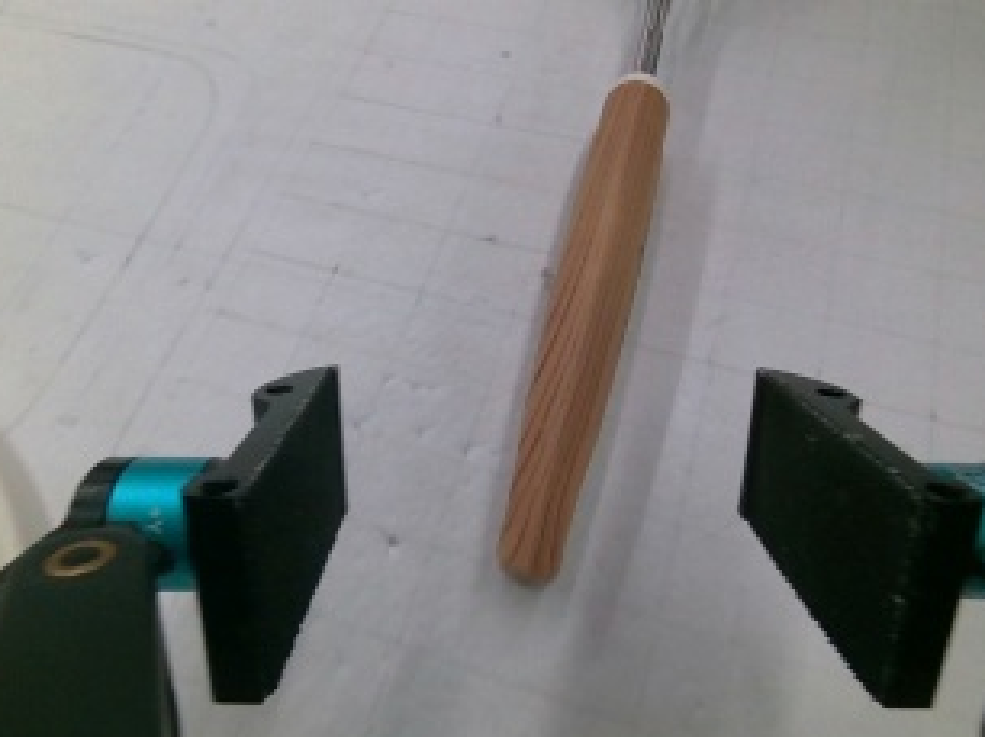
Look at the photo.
Operator: How wide is the handle from the gripper's point of view?
Robot: I'd put it at 1.7 centimetres.
